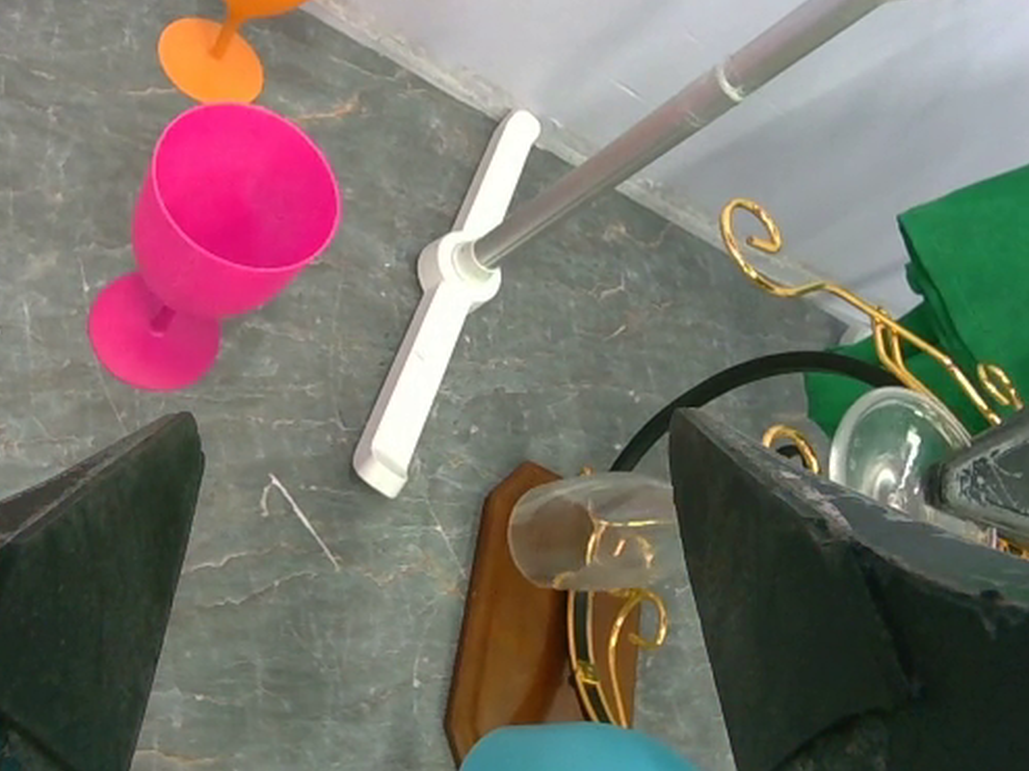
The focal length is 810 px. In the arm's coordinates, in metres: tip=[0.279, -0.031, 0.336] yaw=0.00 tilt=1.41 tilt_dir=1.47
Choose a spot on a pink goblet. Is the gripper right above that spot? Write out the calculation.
Pink goblet: at (238, 208)
Going straight down, the gripper lands at: (85, 636)
Error right in the image ≈ 0.017 m
Error up in the image ≈ 0.194 m
Image right, in the arm's axes = (cos(yaw), sin(yaw)) = (cos(0.00), sin(0.00)) = (1.000, 0.000)
Image up, in the arm's axes = (-sin(yaw), cos(yaw)) = (0.000, 1.000)
Move = error right × image right + error up × image up = 0.017 × (1.000, 0.000) + 0.194 × (0.000, 1.000) = (0.017, 0.194) m
Target = tip + move = (0.279, -0.031) + (0.017, 0.194) = (0.296, 0.163) m
Length of the move = √(0.017² + 0.194²) = 0.195 m
Lined up (within 0.02 m)? 0.195 ≥ 0.02, so no
